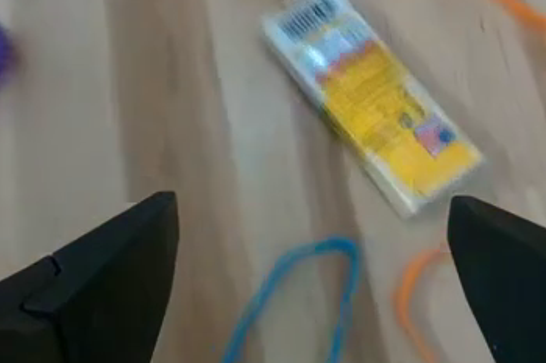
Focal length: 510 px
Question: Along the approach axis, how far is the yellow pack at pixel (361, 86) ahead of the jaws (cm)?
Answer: About 9.8cm.

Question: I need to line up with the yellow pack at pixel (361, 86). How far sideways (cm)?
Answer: 2.6cm right.

